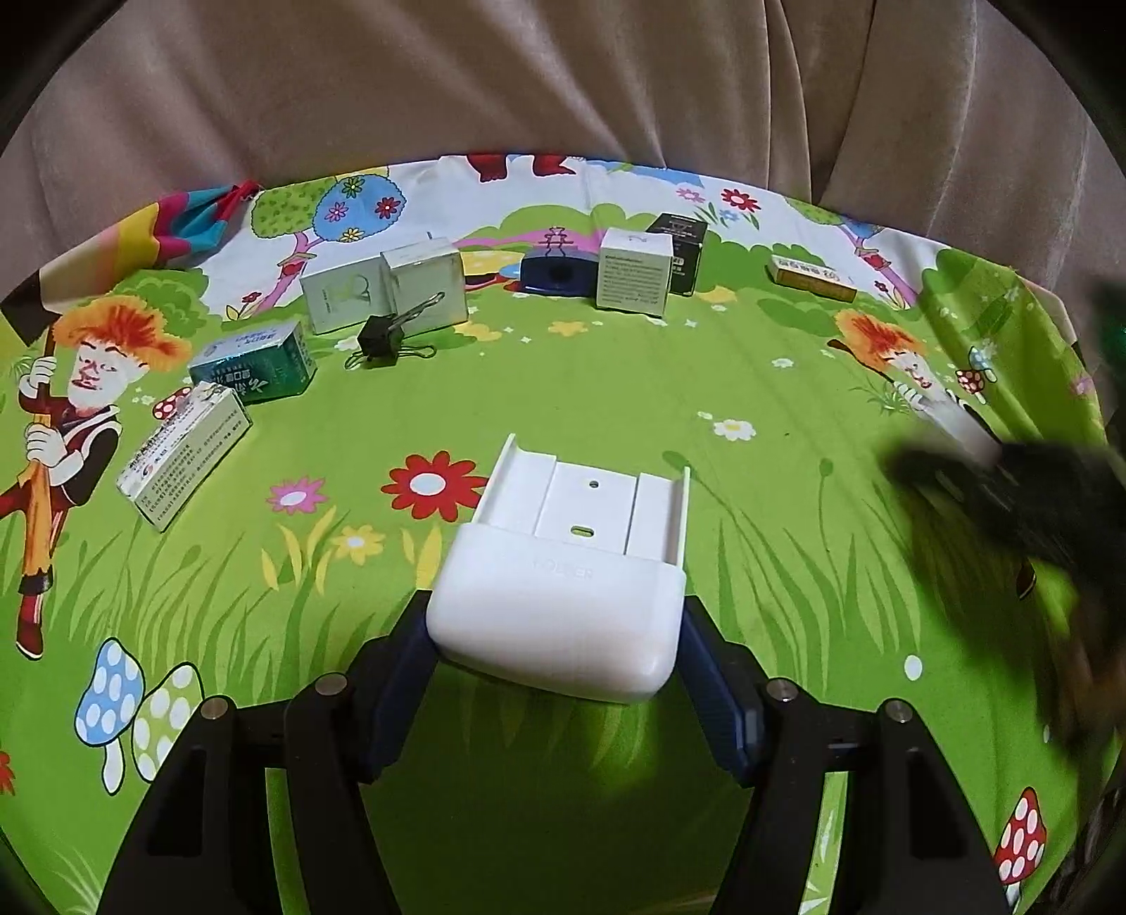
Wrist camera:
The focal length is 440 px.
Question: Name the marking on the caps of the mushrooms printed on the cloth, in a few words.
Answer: White polka dots

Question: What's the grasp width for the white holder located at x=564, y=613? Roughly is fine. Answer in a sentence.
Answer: It measures about 2 inches.

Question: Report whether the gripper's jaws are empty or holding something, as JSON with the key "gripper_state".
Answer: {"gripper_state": "holding something"}

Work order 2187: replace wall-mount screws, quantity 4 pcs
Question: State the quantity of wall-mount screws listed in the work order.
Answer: The work order lists 4 pcs of wall-mount screws.

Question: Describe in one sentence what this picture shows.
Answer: A black gripper holds a white plastic holder above a colourful cartoon-printed cloth, with several small boxes and a black binder clip further back and a blurry dark object at the right.

